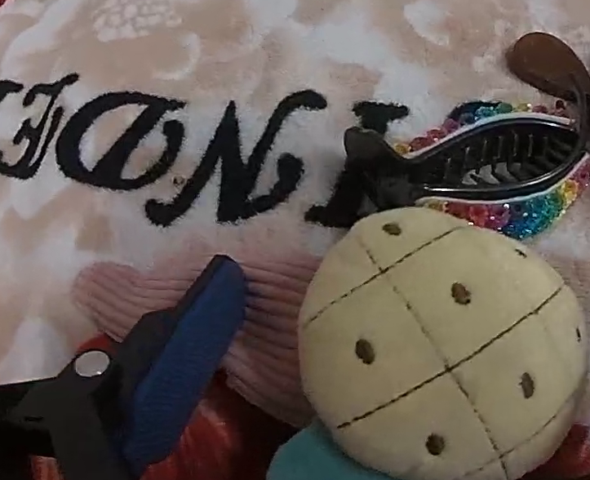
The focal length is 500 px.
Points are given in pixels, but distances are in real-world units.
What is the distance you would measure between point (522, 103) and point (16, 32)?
0.815 feet

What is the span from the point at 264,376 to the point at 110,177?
0.09 meters

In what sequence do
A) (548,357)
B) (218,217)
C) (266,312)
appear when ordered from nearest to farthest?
(548,357) < (266,312) < (218,217)

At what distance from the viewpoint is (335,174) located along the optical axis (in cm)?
15.3

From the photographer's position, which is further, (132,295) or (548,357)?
(132,295)

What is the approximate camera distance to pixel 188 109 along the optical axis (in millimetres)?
177

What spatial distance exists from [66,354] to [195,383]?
5.8cm

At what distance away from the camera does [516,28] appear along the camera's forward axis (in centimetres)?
17.5

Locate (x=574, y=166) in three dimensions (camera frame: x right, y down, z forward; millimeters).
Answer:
(78, -19, 125)

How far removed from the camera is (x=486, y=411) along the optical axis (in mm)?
81

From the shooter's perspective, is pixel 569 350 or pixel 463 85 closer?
pixel 569 350

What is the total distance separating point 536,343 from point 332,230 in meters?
0.07

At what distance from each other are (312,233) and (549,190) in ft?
0.22

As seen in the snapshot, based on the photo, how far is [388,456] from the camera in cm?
8.6

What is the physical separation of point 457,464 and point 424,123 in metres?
0.11

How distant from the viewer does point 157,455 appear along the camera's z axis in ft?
0.27

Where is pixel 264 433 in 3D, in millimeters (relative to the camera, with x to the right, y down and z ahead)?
(-10, 47, 118)

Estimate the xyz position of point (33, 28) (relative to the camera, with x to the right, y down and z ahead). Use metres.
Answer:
(-0.144, -0.096, 0.222)

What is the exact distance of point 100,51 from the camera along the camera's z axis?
0.660 feet

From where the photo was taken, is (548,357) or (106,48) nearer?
(548,357)

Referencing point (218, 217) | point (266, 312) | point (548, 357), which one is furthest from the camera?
point (218, 217)

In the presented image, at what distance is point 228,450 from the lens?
0.383ft

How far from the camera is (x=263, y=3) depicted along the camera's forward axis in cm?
20.1
